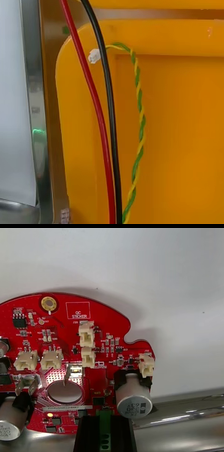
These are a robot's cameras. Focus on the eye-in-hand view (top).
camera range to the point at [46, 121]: 7.7 inches
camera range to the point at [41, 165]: 8.2 inches
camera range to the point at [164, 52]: 5.1 inches
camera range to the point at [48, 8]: 7.4 inches
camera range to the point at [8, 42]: 8.1 inches
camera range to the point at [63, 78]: 5.5 inches
